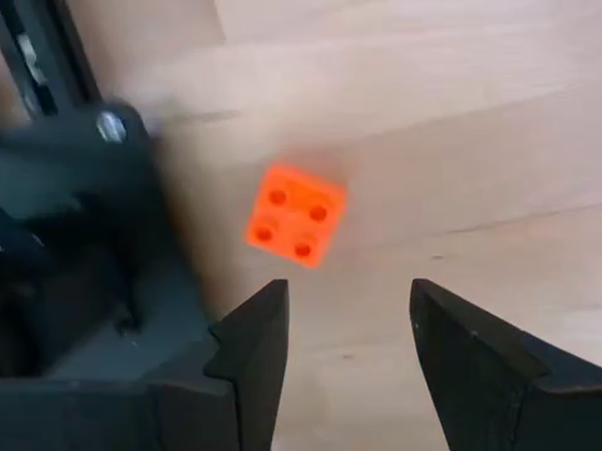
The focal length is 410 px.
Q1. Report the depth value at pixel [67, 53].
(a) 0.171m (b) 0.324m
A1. (a) 0.171m

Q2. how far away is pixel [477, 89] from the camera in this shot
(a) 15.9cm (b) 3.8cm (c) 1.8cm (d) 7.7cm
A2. (a) 15.9cm

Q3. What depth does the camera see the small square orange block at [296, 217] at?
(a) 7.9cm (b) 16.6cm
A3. (b) 16.6cm

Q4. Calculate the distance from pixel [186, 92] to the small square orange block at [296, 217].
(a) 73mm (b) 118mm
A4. (a) 73mm

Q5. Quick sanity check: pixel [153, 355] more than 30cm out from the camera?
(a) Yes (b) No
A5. (b) No

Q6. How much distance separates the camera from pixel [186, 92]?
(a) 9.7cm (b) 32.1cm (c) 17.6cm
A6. (c) 17.6cm

